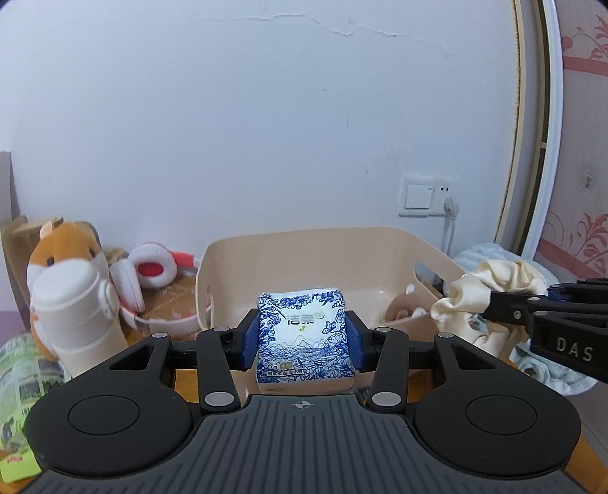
Is the gap between the camera and the cream bottle at 72,304 smaller than 300 millimeters? Format: JSON
Answer:
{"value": true}
Okay, the spot at 110,163 versus the orange hamster plush at 65,243: which one's closer to the camera? Format: JSON
Answer:
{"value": "orange hamster plush at 65,243"}
the camera and the spot at 436,184 more than 300 millimeters apart? Format: JSON
Answer:
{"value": true}
how far is it the cream bottle at 72,304 to the orange hamster plush at 65,243
Report lengths in mm. Format: JSON
Answer:
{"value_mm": 164}
Estimate the camera's range to the blue-and-white tissue pack at 304,334. Report lengths in mm. Format: JSON
Answer:
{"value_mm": 135}
What's the spatial distance between the beige plastic bin at 266,247 and the blue-and-white tissue pack at 304,334? Report lengths in mm. Format: JSON
Answer:
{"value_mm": 259}
What distance separates the beige plastic bin at 266,247 from the camera? Report lengths in mm. Format: JSON
Answer:
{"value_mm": 385}
Find the distance between the spot at 320,175 and the camera. Report lengths in mm. Format: JSON
Answer:
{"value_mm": 486}
